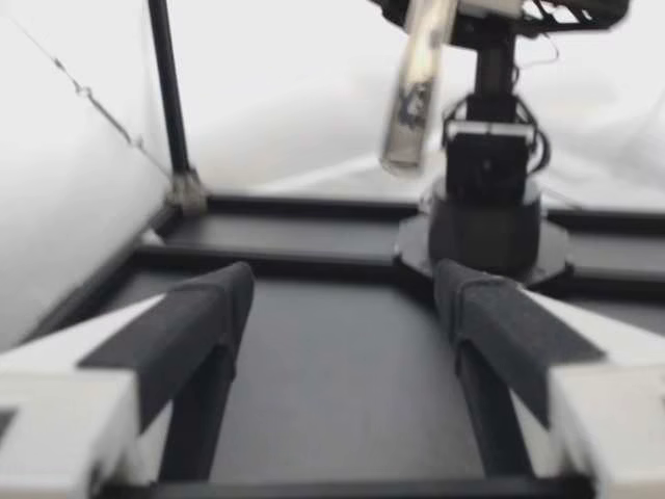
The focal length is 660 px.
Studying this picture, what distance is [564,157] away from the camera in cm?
106.9

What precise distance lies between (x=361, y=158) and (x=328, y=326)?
1.627ft

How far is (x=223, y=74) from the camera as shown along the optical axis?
3.349 feet

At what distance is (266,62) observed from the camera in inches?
40.41

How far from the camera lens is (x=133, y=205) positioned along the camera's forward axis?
896mm

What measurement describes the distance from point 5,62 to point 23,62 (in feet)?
0.09

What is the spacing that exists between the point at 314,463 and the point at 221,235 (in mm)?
443

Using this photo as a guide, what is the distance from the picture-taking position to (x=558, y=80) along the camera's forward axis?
1.03m

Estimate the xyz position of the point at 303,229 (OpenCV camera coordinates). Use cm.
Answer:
(-6.6, -2.3, 89.6)

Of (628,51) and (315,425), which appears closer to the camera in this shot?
(315,425)

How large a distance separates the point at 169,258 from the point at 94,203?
11.3 cm

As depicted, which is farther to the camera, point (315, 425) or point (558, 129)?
point (558, 129)

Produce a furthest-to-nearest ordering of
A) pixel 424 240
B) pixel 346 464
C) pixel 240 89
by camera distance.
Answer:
pixel 240 89 > pixel 424 240 > pixel 346 464

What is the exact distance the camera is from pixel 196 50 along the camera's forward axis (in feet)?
3.26

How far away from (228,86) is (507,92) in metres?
0.53

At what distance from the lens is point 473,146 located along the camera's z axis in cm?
67.2

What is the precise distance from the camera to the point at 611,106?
3.331 ft

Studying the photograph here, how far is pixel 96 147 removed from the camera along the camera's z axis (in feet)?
2.65

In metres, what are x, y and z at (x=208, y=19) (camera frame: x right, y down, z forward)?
(-0.214, -0.335, 0.977)

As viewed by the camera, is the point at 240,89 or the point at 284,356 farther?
the point at 240,89

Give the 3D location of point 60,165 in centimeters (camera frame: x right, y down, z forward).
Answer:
(-33.0, -9.0, 74.7)

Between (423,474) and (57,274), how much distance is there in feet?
1.58

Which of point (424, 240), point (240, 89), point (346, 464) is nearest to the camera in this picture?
point (346, 464)
